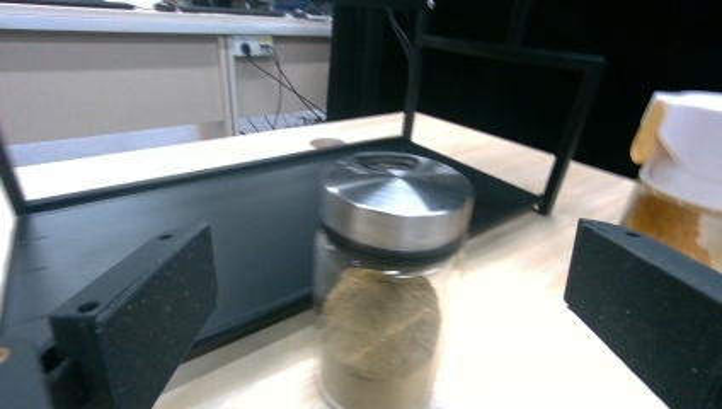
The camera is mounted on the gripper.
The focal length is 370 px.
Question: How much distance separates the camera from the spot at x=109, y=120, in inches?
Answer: Approx. 50.7 in

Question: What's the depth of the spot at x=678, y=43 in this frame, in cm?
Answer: Approx. 67.5 cm

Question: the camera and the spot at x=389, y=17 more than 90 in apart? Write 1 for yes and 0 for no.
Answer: 0

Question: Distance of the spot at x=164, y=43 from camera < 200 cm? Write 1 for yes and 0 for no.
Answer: 1

